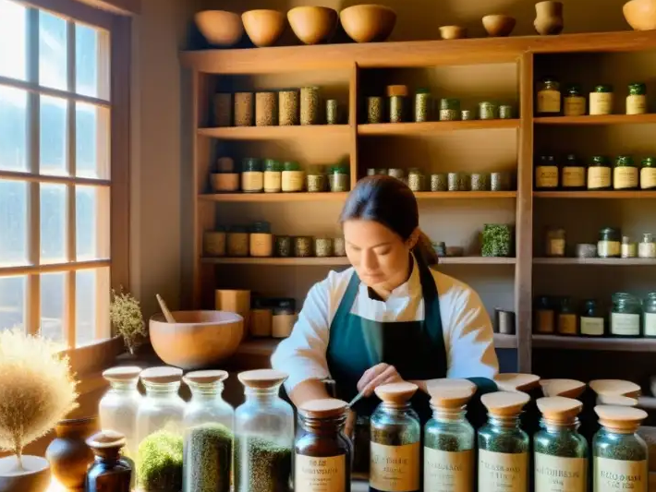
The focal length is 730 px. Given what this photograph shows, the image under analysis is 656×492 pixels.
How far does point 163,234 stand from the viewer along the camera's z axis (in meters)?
2.96

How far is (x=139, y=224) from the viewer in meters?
2.79

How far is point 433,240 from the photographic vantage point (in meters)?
3.14

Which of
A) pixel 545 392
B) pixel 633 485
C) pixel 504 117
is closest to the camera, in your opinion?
pixel 633 485

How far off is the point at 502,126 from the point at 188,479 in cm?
203

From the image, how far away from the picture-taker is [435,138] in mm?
3139

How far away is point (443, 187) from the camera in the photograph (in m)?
2.93

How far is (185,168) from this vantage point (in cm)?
311

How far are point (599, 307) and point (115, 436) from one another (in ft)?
7.08

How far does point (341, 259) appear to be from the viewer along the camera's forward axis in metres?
2.99

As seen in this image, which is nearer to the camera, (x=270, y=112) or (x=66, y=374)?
(x=66, y=374)

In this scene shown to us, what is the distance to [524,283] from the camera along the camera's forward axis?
2.80 metres

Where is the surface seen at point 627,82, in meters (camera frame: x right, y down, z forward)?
(1.24, -0.67, 2.99)

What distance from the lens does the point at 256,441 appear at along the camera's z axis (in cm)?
121

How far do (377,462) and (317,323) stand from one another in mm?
551

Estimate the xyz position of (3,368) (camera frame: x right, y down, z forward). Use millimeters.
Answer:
(-538, 205, 1238)

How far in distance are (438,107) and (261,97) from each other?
29.2 inches

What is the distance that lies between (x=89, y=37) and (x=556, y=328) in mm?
2050

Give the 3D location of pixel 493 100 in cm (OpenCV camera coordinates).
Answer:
(70, -62, 309)

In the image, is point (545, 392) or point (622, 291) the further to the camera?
point (622, 291)

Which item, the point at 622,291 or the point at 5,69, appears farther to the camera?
the point at 622,291

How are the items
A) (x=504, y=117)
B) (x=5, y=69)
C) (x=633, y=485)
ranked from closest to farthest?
(x=633, y=485), (x=5, y=69), (x=504, y=117)

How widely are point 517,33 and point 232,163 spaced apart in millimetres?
1319
